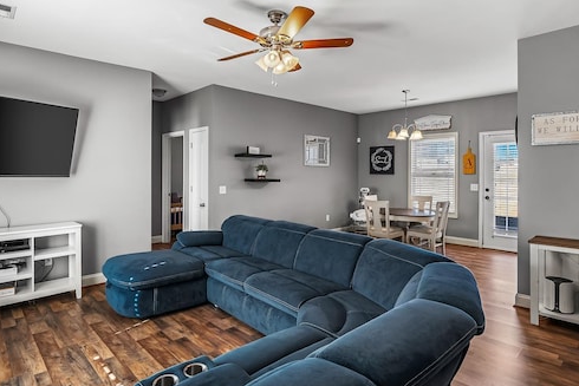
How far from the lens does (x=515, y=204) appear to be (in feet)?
20.1

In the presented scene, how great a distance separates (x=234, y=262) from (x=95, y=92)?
2.72m

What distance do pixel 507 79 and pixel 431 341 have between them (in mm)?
5365

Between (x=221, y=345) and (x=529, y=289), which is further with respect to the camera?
(x=529, y=289)

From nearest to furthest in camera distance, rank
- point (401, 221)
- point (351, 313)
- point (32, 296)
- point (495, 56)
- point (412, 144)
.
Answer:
point (351, 313) → point (32, 296) → point (495, 56) → point (401, 221) → point (412, 144)

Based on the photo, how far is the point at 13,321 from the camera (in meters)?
3.16

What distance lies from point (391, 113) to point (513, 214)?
3.00 m

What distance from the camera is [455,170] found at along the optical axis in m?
6.78

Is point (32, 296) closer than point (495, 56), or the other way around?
point (32, 296)

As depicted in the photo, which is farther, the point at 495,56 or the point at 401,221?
the point at 401,221

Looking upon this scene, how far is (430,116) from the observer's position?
6.99 metres

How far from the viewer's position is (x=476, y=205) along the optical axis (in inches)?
258

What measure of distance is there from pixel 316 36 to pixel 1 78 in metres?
3.30

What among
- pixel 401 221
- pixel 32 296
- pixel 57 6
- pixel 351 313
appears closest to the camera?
pixel 351 313

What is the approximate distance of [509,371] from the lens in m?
2.49

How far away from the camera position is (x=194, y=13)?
9.49ft

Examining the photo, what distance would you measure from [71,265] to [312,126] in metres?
4.76

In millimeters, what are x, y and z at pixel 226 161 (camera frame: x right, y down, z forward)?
(-1005, -513, 5441)

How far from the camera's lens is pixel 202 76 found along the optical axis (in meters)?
4.80

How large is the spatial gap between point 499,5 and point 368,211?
3244mm

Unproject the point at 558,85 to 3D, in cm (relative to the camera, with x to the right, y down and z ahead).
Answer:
(258, -104, 339)

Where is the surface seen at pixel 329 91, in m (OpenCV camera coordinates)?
(0.66, -1.73, 5.83)

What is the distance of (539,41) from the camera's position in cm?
348
